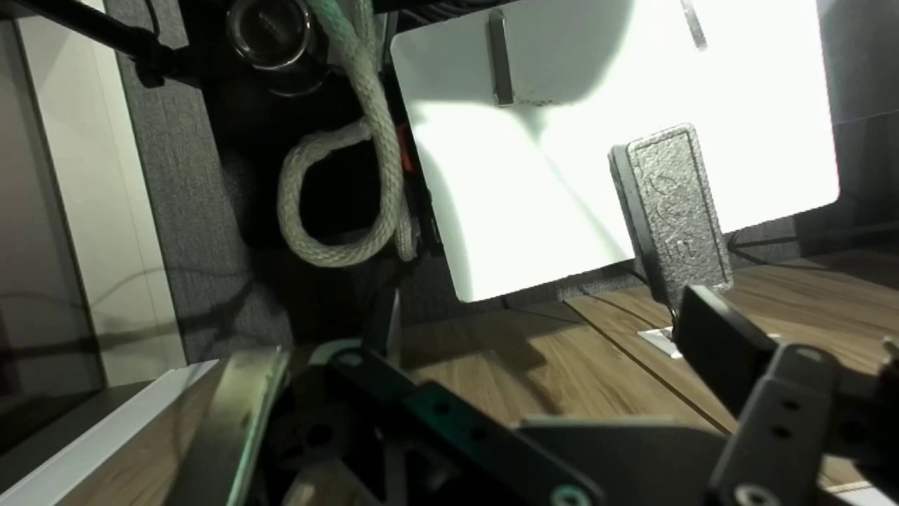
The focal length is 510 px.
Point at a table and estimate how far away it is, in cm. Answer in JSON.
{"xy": [477, 211], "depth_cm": 37.6}
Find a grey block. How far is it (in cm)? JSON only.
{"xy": [680, 203], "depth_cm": 36.2}
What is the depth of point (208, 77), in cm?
39.5
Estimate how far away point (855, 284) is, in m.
1.051
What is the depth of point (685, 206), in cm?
36.2
